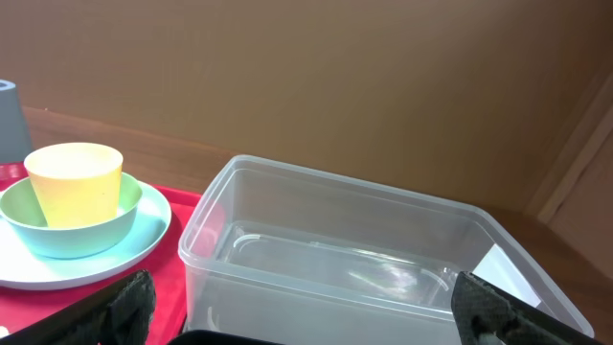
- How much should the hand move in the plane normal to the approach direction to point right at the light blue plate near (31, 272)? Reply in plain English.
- In the tool frame, pointing the fingers straight at the light blue plate near (31, 272) calls for a shift of 241 millimetres to the left and 123 millimetres down.
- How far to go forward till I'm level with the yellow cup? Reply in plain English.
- Projected onto the approach axis, the distance from the fingertips to the yellow cup comes to 191 millimetres.
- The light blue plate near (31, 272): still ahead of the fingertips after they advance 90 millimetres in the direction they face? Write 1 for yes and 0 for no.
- 1
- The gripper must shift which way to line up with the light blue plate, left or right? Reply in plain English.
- From the hand's current position, the light blue plate is to the left.
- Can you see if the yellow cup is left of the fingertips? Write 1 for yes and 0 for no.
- 1
